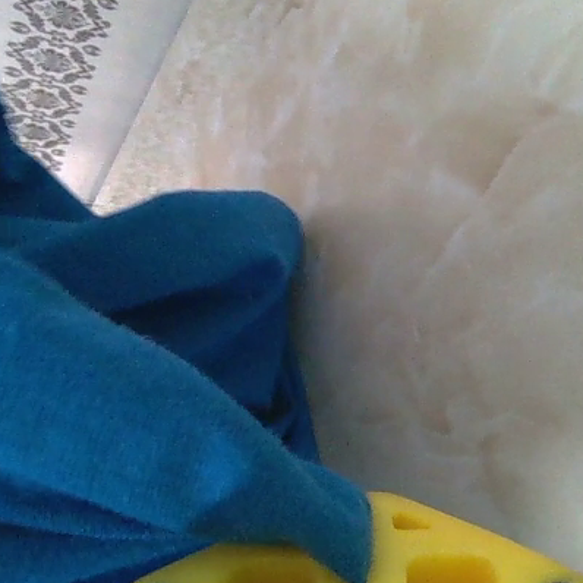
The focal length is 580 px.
1. How far is it from the fingertips to the blue cloth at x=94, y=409? A rough figure will do.
5 centimeters
